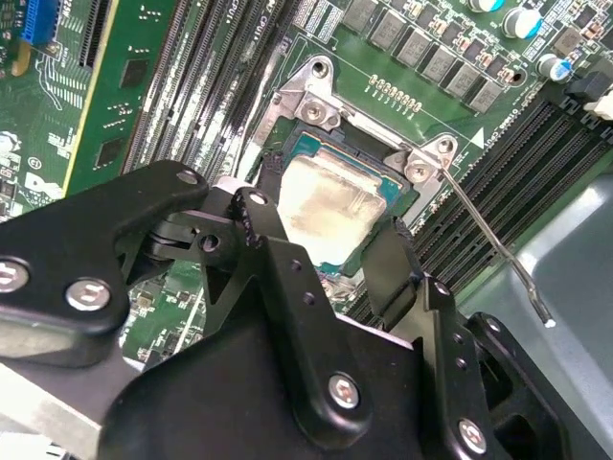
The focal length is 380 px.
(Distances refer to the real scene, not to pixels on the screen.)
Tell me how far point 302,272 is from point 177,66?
0.090m

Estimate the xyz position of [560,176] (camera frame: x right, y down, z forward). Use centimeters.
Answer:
(10.2, -2.1, 15.0)

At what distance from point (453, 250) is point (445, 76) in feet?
0.252

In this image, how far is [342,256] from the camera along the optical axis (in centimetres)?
16.5

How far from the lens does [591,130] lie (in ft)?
0.439

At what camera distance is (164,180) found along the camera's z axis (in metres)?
0.096

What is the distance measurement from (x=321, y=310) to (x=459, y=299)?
0.133m

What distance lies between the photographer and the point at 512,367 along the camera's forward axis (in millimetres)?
97

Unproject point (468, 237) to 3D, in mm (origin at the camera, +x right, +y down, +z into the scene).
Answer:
(72, 4, 166)

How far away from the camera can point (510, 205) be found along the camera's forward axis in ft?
0.509

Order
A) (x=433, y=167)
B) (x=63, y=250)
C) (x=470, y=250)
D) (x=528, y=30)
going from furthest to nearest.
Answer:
(x=470, y=250), (x=433, y=167), (x=528, y=30), (x=63, y=250)

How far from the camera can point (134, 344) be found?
0.212 meters

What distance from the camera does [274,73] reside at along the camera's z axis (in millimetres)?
132

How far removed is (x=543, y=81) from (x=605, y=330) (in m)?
0.089

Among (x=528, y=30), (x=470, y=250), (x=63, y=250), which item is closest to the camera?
(x=63, y=250)

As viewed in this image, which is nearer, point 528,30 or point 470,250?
point 528,30

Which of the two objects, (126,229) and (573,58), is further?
(573,58)

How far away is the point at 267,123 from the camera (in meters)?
0.141

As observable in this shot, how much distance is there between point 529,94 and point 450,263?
7.7cm

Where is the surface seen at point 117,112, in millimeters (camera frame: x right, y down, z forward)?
(-60, -37, 121)

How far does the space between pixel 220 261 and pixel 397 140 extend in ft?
0.261

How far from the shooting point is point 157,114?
0.454ft

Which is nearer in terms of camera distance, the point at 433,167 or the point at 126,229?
the point at 126,229
